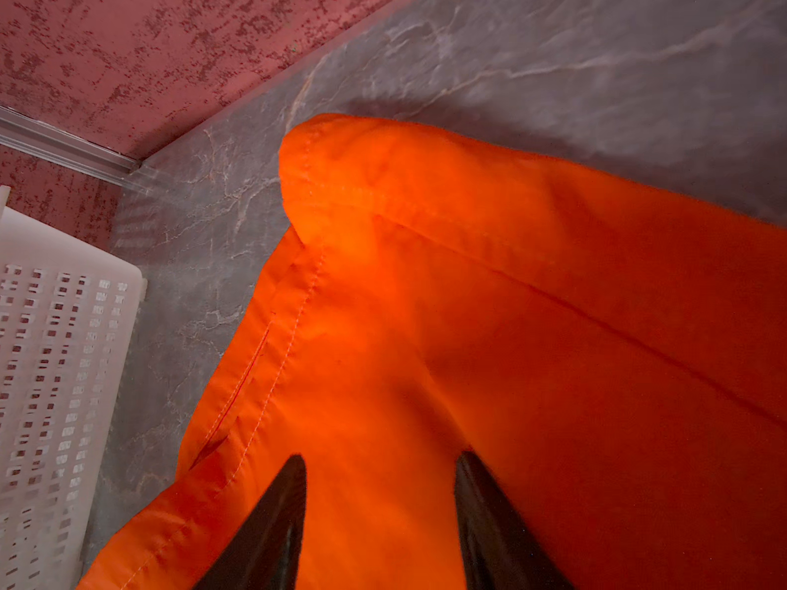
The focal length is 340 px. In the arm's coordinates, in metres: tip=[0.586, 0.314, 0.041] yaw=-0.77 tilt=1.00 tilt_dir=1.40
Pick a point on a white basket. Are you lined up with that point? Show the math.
White basket: pixel (19, 423)
Spot straight below the gripper: (411, 464)
Error right in the picture ~ -0.308 m
Error up in the picture ~ 0.003 m
Picture right, in the arm's axes = (cos(yaw), sin(yaw)) = (cos(-0.77), sin(-0.77)) = (0.718, -0.696)
Picture up, in the arm's axes = (-sin(yaw), cos(yaw)) = (0.696, 0.718)
Move = error right * picture right + error up * picture up = -0.308 * (0.718, -0.696) + 0.003 * (0.696, 0.718) = (-0.219, 0.217) m
New position = tip + move = (0.586, 0.314) + (-0.219, 0.217) = (0.367, 0.531) m
Distance to move = sqrt((-0.219)**2 + 0.217**2) = 0.308 m
Lined up (within 0.02 m)? 0.308 >= 0.02, so no
